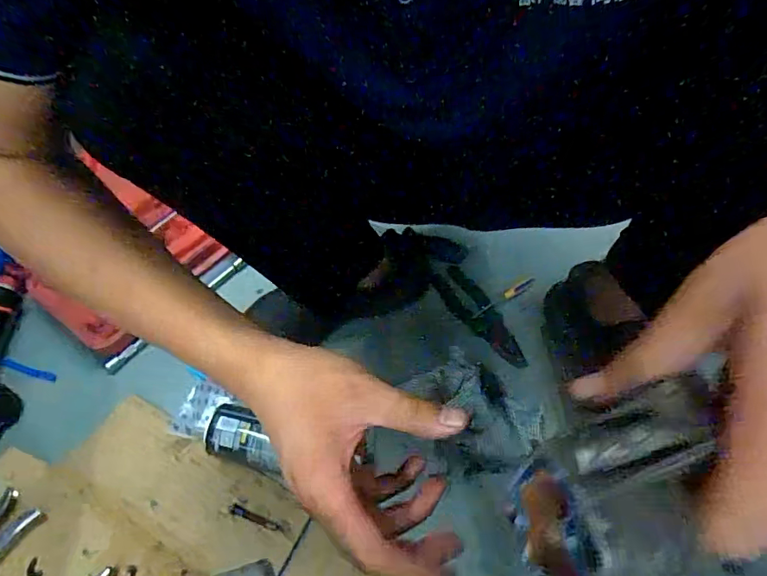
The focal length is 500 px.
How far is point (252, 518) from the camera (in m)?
0.57
